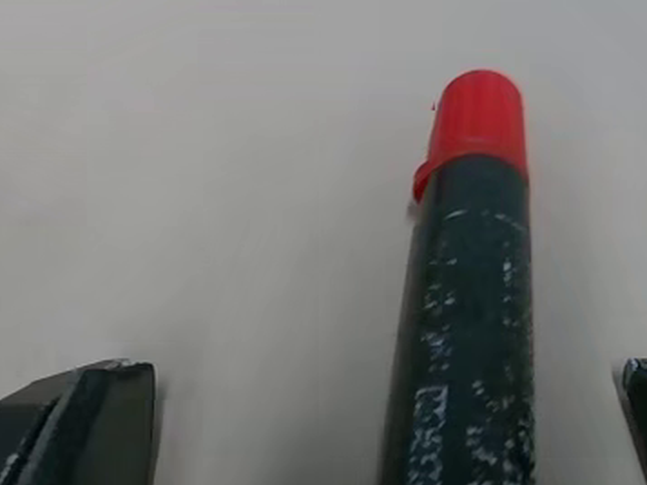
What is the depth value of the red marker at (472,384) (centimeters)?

Maybe 7.8 centimeters.

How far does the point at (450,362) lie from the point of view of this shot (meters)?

Looks like 0.080 meters.

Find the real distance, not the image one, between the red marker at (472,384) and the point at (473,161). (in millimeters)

The distance is about 42 millimeters.

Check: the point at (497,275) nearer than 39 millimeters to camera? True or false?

false

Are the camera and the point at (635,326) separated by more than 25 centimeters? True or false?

false

